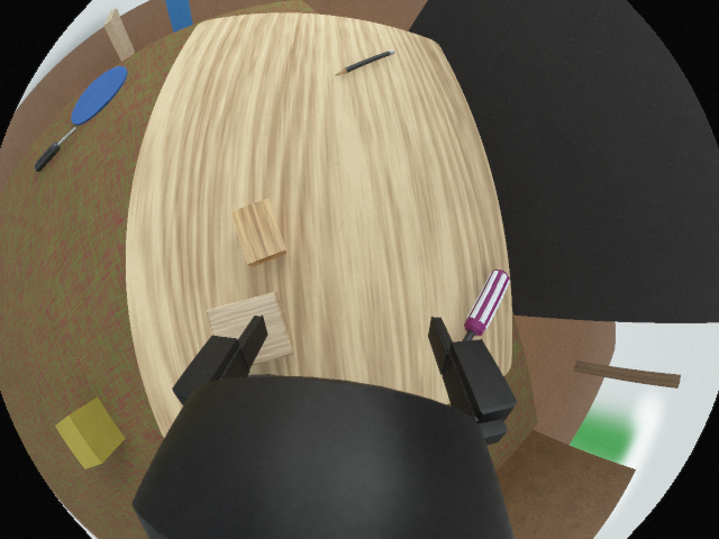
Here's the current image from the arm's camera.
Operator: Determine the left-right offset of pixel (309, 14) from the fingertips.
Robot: I'd say 72 millimetres left.
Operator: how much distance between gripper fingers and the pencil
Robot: 288 millimetres.
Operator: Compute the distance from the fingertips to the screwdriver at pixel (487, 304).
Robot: Distance is 157 millimetres.
